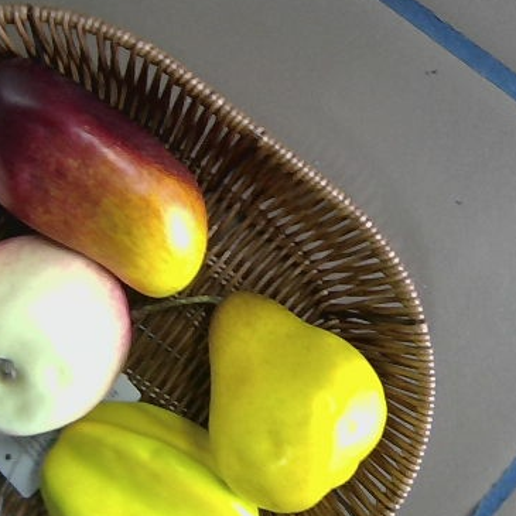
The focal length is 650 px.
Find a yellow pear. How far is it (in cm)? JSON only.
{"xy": [297, 395], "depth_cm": 26.1}
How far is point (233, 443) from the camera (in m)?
0.263
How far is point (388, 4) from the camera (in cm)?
30.9
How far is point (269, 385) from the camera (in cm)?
26.5
